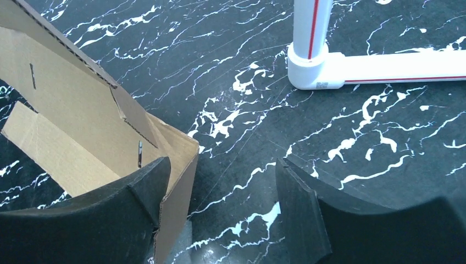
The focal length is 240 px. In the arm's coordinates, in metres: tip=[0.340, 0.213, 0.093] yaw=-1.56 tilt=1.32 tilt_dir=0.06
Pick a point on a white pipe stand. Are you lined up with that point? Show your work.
White pipe stand: at (321, 70)
Where the gripper would land if lowered vertically: (239, 189)
Error right in the picture ≈ 0.081 m
Error up in the picture ≈ 0.092 m
Picture right, in the arm's axes = (cos(yaw), sin(yaw)) = (cos(-1.56), sin(-1.56)) = (0.011, -1.000)
Picture up, in the arm's axes = (-sin(yaw), cos(yaw)) = (1.000, 0.011)
Move = error right × picture right + error up × picture up = 0.081 × (0.011, -1.000) + 0.092 × (1.000, 0.011) = (0.093, -0.080) m
Target = tip + move = (0.340, 0.213) + (0.093, -0.080) = (0.433, 0.133) m
Distance to move = √(0.093² + (-0.080)²) = 0.123 m
Lined up (within 0.02 m)? 0.123 ≥ 0.02, so no
